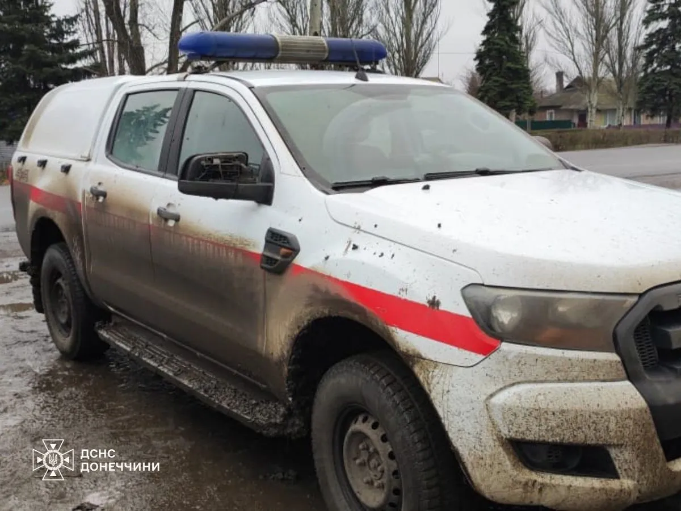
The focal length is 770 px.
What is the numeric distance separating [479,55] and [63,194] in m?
40.6

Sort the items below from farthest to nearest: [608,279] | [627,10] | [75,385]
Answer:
[627,10], [75,385], [608,279]

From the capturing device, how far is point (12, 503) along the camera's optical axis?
3518 mm

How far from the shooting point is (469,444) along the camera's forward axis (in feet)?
7.98

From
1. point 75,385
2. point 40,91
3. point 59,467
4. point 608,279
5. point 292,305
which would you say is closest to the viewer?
point 608,279

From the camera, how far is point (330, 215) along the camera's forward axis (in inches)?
119

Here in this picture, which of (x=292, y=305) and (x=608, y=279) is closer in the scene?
(x=608, y=279)

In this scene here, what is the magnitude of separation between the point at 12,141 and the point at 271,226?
1192 inches

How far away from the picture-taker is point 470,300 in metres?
2.44

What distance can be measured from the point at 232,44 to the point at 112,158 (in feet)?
3.36

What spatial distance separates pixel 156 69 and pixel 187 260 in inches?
933

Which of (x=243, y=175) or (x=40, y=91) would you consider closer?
(x=243, y=175)

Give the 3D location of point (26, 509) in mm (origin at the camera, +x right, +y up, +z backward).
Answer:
(-1402, -1133, -3453)

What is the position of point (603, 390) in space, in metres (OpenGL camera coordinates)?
(0.79, -0.40, -2.32)

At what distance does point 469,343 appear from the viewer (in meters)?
2.42

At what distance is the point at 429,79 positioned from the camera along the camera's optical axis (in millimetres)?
4809

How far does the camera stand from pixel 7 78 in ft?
99.7

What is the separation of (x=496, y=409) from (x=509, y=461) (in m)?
0.17

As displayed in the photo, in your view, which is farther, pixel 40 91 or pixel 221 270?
pixel 40 91

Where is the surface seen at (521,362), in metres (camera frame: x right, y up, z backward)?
(0.55, -0.33, -2.35)

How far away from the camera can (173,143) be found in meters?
4.20

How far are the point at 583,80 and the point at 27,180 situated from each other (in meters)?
55.7

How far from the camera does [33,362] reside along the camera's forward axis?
555cm
